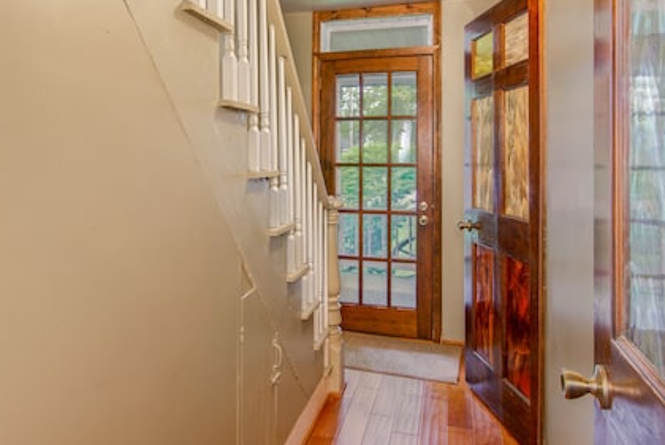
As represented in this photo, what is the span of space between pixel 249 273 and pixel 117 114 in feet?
2.49

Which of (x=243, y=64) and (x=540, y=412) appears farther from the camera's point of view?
(x=540, y=412)

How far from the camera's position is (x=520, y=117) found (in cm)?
224

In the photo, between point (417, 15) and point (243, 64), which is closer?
point (243, 64)

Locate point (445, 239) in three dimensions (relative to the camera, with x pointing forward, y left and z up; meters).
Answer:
(3.59, -0.81, -0.11)

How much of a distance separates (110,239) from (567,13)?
63.7 inches

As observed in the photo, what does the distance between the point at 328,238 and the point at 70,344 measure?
174 centimetres

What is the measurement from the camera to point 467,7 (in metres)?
3.40

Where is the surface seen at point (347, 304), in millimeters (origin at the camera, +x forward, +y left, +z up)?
(3802, -108, -615)

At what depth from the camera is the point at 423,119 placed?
3.55 m

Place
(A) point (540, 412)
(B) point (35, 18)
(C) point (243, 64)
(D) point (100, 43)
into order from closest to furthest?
1. (B) point (35, 18)
2. (D) point (100, 43)
3. (C) point (243, 64)
4. (A) point (540, 412)

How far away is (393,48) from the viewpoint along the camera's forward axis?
3.56 meters

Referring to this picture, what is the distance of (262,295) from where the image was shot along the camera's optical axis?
1.68 m

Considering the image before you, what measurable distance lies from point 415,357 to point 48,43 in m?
3.03

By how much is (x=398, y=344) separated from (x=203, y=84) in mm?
2768

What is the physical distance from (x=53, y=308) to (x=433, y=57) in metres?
3.21

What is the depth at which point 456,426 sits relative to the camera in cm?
248

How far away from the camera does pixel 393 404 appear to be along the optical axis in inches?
106

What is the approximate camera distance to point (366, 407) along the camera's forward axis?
2.64m

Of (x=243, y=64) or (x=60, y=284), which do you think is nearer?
(x=60, y=284)

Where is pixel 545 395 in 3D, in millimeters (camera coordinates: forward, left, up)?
(2106, -865, -696)

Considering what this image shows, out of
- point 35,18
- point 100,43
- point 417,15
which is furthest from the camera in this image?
point 417,15

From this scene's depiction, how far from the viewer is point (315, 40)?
369 centimetres
